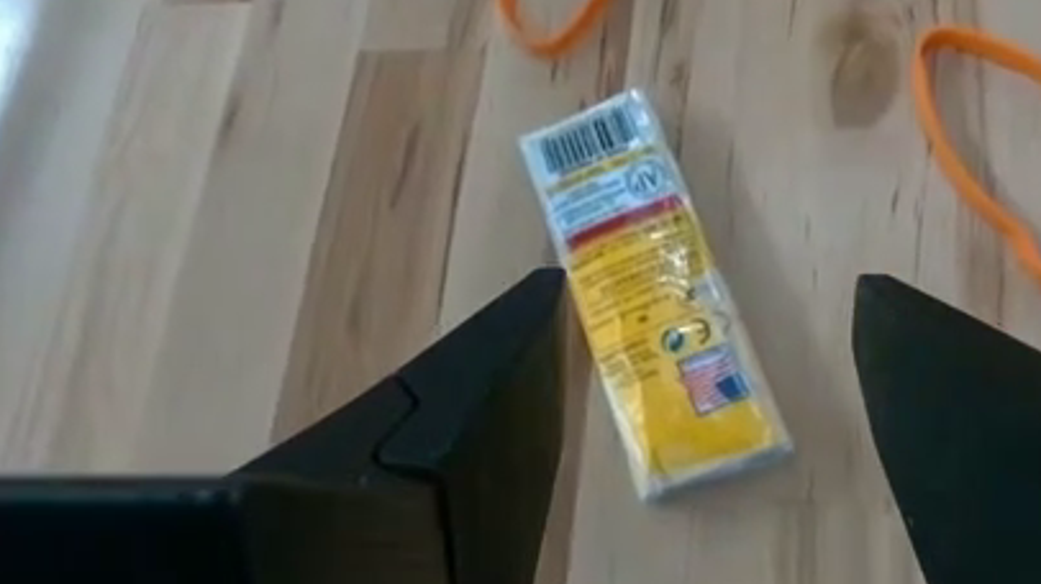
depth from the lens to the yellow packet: 19.9 cm.
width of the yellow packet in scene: 3.4 cm.
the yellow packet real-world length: 9.5 cm.
